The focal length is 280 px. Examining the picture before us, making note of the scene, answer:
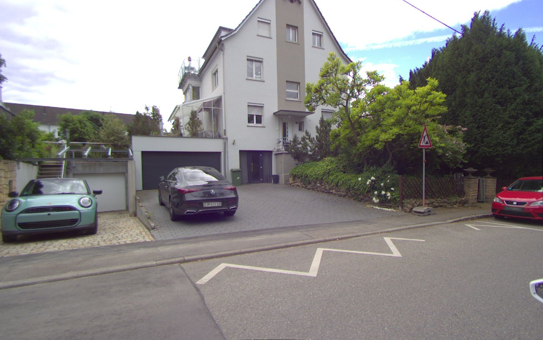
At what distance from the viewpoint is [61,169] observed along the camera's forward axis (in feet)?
48.6

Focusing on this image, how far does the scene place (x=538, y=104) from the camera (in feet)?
39.0

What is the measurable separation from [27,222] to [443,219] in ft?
34.7

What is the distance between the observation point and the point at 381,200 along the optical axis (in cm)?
1082

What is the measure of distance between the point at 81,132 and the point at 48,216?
3270 centimetres

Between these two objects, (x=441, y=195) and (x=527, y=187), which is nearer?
(x=527, y=187)

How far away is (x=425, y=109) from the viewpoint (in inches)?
397

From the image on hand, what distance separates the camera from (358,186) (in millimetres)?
11734

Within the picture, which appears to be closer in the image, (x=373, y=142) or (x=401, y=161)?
(x=373, y=142)

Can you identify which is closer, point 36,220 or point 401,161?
point 36,220

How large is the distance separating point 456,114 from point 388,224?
30.5 feet

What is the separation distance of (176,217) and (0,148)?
6641 mm

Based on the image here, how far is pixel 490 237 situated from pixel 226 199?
21.0 ft

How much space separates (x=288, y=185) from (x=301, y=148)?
2.22 meters

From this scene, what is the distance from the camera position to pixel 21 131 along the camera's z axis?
382 inches

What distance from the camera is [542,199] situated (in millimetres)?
8324

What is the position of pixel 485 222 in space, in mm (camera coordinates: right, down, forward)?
(6164, 1402, 8115)

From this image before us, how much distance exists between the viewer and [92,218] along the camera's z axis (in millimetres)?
6634

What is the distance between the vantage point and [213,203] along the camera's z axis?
24.1 feet

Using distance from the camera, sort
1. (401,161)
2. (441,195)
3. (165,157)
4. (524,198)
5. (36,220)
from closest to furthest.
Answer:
(36,220) < (524,198) < (441,195) < (401,161) < (165,157)

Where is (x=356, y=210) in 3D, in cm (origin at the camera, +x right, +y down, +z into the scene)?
(281, 124, 940)

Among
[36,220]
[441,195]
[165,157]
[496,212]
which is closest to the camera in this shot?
[36,220]

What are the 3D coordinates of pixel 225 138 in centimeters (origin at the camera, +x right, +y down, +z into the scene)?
(-302, -199, 1748)
